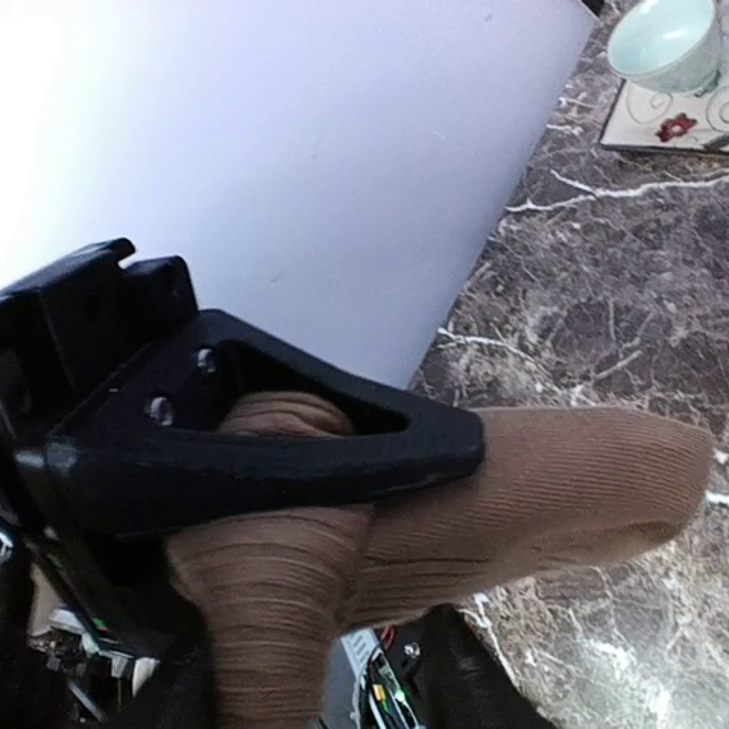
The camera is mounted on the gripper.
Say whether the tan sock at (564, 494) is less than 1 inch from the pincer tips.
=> Nope.
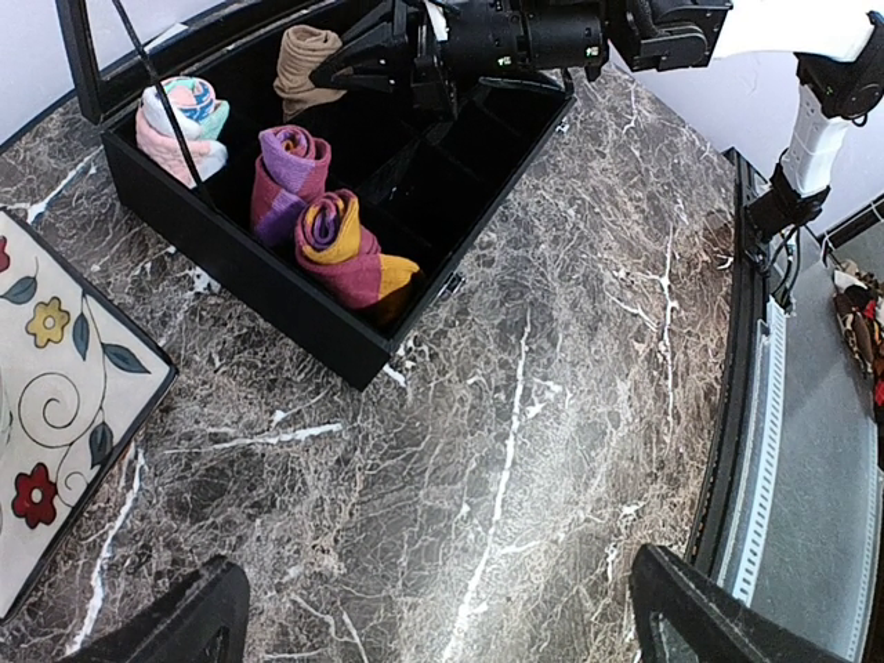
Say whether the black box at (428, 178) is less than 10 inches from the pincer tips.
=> Nope.
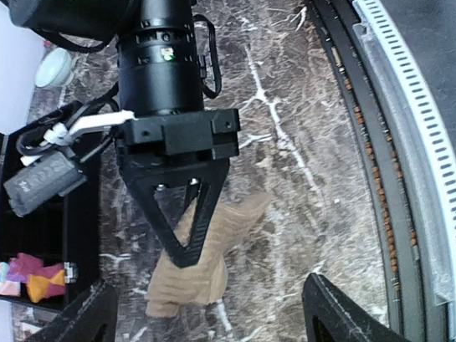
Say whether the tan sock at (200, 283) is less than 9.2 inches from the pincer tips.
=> Yep.
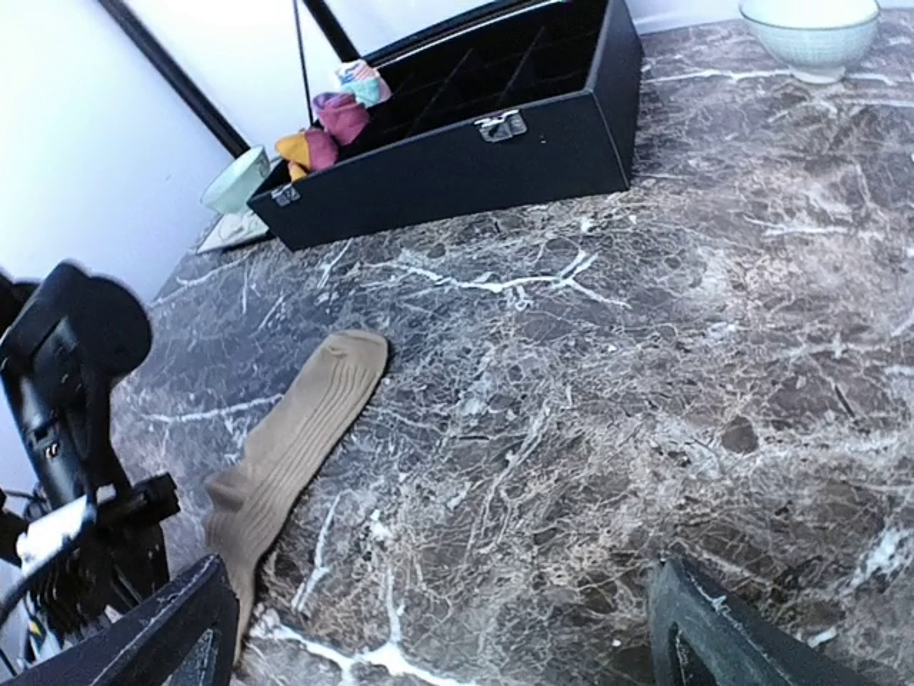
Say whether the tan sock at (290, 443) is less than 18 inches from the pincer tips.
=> Yep.
